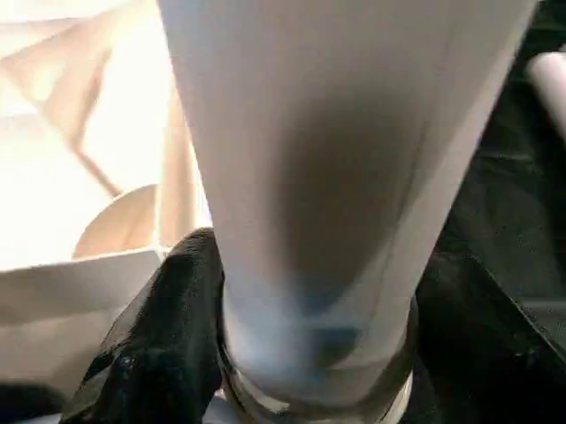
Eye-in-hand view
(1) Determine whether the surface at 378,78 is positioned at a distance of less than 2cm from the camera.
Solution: No.
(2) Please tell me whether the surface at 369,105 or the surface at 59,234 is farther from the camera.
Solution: The surface at 59,234.
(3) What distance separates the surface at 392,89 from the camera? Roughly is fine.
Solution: About 4cm.
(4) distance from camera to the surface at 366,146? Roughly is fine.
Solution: About 5cm.
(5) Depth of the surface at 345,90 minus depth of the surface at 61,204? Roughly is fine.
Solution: About -18cm.
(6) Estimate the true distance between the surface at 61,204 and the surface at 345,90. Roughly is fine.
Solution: About 23cm.
